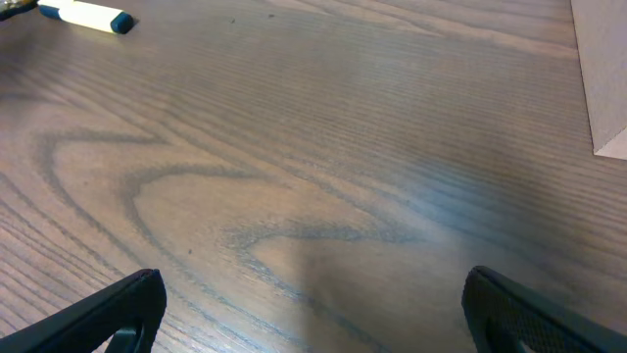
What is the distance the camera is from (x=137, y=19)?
1.082 feet

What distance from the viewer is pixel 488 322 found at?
81 mm

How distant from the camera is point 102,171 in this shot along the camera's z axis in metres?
0.236

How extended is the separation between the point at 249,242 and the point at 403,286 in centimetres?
9.3

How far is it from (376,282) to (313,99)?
0.470 ft

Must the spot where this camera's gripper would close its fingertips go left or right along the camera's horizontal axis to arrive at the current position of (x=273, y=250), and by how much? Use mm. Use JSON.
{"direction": "left", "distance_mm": 22}

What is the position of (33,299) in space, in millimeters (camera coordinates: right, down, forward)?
(-169, 76, 192)

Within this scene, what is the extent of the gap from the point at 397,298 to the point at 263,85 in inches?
7.39

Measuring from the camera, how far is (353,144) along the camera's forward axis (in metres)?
0.224

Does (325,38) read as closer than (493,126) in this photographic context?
No

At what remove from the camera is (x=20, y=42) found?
33.1cm

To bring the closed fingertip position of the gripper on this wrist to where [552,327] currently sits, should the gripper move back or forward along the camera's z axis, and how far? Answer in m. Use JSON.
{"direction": "back", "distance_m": 0.032}

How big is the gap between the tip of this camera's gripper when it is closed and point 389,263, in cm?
9.9

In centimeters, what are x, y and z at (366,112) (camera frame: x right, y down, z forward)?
(4.2, -4.7, 23.7)

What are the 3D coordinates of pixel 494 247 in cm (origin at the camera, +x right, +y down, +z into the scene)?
(10.4, 4.1, 17.9)

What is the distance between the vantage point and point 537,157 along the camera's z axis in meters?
0.204

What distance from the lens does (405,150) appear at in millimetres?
217

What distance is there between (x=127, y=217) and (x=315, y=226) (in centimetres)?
12.8

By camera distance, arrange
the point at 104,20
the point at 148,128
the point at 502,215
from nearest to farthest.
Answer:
the point at 502,215 → the point at 148,128 → the point at 104,20

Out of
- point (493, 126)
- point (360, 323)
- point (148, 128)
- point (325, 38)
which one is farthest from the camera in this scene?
point (325, 38)

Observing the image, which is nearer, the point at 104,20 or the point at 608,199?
the point at 608,199

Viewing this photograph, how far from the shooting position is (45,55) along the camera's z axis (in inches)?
12.42

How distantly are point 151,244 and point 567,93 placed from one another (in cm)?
30.6

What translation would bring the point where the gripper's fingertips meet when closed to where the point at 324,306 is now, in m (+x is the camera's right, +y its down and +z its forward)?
(0.008, 0.037, 0.079)

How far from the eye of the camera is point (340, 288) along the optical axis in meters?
0.177

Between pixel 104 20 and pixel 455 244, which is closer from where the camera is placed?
pixel 455 244

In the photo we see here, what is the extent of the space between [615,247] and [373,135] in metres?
0.149
